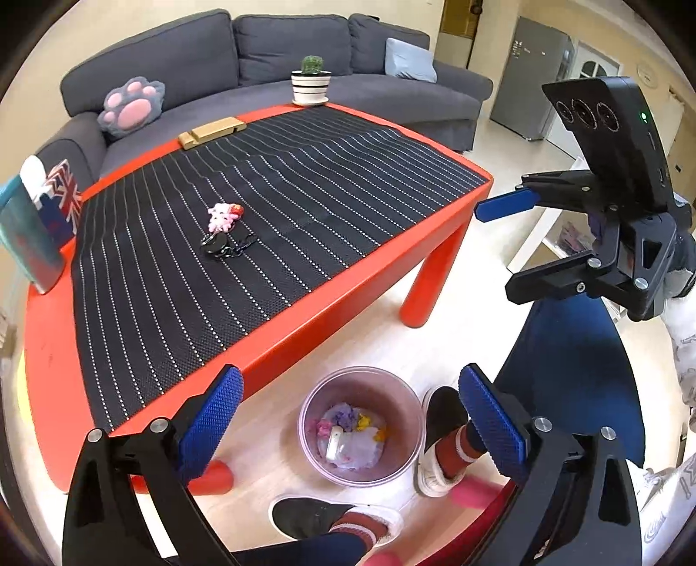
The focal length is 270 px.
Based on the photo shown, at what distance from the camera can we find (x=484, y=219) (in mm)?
195

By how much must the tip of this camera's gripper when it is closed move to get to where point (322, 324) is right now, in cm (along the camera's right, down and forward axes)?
(-2.2, -1.2, 8.0)

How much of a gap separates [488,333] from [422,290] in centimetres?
31.2

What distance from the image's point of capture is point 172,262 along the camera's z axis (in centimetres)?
21.6

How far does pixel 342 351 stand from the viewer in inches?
27.19

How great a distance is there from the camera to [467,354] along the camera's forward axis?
71.4 centimetres

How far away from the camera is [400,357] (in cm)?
69.3

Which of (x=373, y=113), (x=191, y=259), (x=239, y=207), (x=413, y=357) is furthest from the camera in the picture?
(x=373, y=113)

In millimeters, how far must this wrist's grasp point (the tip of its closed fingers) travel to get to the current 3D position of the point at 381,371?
337

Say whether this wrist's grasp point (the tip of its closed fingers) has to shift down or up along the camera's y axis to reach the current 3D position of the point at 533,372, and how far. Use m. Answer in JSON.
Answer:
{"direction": "down", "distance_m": 0.068}

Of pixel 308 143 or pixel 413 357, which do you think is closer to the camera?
pixel 308 143

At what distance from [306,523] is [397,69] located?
194.6cm

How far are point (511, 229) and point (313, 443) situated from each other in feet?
4.06

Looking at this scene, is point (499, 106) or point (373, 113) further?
point (499, 106)

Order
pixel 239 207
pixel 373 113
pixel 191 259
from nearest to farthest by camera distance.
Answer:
pixel 191 259, pixel 239 207, pixel 373 113

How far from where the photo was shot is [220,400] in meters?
0.09

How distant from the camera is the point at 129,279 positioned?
19.9 cm

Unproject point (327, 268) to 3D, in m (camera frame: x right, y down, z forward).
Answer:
(-0.020, -0.022, 0.227)

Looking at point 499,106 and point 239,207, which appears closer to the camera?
point 239,207

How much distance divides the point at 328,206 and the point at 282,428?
0.51 m

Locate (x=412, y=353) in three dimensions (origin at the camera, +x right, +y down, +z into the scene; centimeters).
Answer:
(16.8, 15.8, 70.4)

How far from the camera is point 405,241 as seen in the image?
0.26 m

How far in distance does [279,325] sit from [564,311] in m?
0.32

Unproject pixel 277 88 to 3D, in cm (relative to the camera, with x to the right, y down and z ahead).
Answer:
(-29.7, -83.7, 81.6)

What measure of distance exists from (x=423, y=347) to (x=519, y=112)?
3449 millimetres

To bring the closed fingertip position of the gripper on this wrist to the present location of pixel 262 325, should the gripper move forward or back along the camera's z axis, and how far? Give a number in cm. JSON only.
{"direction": "forward", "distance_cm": 6.0}

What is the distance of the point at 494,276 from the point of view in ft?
2.98
